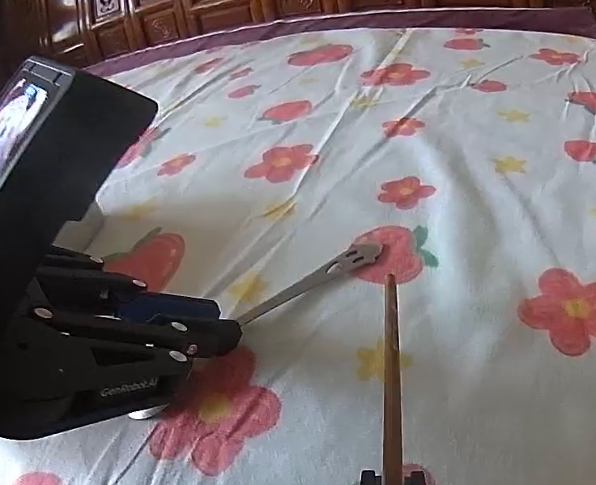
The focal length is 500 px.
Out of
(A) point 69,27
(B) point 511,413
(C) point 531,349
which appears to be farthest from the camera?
(A) point 69,27

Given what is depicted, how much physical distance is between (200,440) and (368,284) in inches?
4.52

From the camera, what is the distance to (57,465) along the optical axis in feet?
0.720

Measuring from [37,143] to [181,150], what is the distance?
0.347 m

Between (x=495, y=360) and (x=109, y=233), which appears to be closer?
(x=495, y=360)

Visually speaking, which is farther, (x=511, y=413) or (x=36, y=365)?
(x=511, y=413)

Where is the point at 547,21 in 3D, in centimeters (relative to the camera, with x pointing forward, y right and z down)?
(89.7, 48.6, -50.2)

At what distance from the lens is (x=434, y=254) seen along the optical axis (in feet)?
0.860

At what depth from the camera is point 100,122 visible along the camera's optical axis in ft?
0.408

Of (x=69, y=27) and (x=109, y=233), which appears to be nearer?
(x=109, y=233)

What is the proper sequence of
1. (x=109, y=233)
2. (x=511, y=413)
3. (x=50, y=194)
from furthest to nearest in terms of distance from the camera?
(x=109, y=233), (x=511, y=413), (x=50, y=194)

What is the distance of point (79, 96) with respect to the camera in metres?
0.118

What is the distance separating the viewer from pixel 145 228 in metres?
0.362

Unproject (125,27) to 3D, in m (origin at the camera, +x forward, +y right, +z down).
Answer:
(1.518, -0.600, -0.747)

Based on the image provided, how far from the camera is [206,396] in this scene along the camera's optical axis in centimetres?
22.7

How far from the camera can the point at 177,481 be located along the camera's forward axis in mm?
195

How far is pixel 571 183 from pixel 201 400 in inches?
10.06

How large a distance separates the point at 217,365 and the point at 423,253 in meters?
0.123

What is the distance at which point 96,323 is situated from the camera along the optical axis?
0.168 m

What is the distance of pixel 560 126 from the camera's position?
1.130ft

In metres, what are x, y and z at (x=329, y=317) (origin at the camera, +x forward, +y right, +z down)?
(0.245, 0.016, 0.037)

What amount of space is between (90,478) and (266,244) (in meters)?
0.167

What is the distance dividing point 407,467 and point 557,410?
0.067 meters
